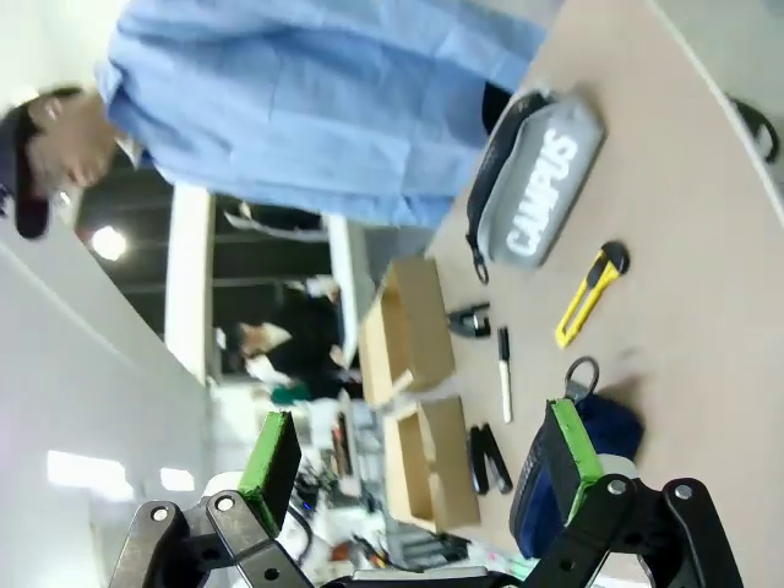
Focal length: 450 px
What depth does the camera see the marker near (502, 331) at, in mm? 620 millimetres
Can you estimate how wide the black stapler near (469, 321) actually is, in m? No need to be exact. 0.05 metres
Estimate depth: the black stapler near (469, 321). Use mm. 709 millimetres
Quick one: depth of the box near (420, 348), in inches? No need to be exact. 32 inches
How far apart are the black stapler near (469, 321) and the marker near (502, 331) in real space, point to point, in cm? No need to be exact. 10 centimetres
